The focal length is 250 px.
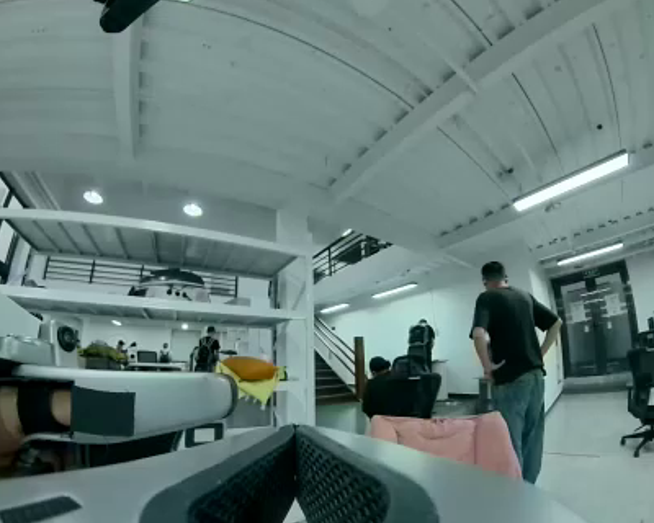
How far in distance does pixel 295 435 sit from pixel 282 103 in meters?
2.06

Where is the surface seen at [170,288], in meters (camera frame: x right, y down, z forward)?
(-0.857, 0.124, 1.200)

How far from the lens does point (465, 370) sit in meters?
3.80

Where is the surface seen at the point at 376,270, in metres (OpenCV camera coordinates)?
(1.028, 0.171, 5.101)

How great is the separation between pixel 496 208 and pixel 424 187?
117.7 centimetres

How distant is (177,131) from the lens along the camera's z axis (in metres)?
1.73

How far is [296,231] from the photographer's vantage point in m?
2.26

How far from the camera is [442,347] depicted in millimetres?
4307

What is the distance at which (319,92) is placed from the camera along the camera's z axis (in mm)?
1643

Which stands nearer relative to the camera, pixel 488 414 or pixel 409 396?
pixel 488 414

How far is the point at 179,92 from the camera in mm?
1440

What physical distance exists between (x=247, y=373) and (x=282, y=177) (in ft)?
6.26

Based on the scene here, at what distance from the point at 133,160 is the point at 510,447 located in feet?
9.85

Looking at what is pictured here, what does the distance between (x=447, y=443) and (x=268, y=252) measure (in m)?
1.46

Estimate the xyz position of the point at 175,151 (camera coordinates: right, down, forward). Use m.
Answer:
(-1.277, -1.016, 1.898)

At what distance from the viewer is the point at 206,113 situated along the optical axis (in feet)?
5.44

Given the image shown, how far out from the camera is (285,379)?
1279mm

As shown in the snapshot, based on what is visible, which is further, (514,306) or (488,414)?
(514,306)

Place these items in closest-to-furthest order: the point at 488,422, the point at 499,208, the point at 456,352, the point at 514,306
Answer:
the point at 488,422
the point at 514,306
the point at 499,208
the point at 456,352

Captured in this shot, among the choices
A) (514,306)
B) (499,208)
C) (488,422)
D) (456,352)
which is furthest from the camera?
(456,352)

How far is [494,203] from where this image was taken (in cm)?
287.8

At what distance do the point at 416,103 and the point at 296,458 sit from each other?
7.223ft

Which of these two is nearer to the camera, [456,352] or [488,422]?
[488,422]
